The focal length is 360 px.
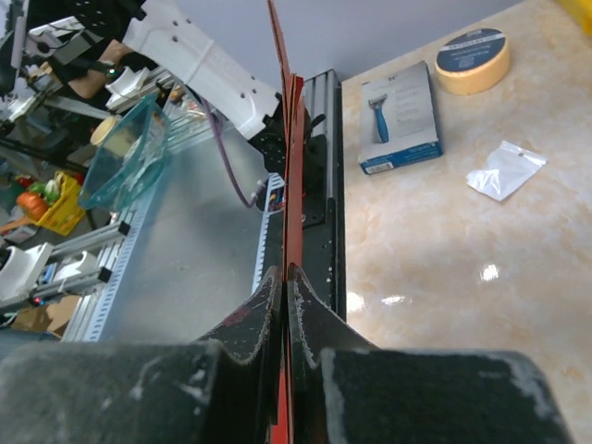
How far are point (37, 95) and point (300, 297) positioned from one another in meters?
3.207

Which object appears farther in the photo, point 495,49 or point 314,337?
point 495,49

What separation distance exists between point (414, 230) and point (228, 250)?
1.019ft

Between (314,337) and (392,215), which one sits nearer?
(314,337)

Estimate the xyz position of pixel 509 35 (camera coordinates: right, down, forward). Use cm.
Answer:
(33.9, -30.1, 56.9)

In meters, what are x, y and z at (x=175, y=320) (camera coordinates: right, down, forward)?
(-0.197, 0.156, 0.589)

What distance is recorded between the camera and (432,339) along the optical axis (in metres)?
0.381

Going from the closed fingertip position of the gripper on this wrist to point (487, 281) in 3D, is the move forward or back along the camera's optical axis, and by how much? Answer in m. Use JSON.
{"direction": "forward", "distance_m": 0.235}

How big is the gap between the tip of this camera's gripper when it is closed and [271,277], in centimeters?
2.3

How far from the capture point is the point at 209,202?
28.81 inches

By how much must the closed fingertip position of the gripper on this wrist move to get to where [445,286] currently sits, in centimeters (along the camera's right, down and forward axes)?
(17.1, 4.8, 25.6)

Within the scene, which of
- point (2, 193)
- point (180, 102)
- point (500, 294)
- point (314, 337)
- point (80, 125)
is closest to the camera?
point (314, 337)

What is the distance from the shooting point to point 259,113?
0.479m

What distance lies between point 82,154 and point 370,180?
3.058 meters

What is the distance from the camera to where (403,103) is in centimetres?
55.5

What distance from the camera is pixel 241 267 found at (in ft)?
1.903

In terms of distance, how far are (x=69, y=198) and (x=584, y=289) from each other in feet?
11.052

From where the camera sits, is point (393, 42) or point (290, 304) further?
point (393, 42)

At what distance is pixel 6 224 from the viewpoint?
3.702 metres

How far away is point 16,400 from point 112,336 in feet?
2.351

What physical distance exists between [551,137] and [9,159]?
396.0cm

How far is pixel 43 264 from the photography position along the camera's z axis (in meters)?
0.898

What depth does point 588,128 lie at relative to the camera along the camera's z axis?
42.0 centimetres

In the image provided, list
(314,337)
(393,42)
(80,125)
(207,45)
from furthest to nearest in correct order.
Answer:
(80,125)
(393,42)
(207,45)
(314,337)

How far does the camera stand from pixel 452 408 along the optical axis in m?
0.030

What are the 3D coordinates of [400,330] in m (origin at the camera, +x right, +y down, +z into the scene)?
(0.116, 0.118, 0.403)

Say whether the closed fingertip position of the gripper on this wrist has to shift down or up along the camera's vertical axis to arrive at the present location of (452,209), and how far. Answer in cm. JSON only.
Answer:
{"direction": "up", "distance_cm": 4.0}
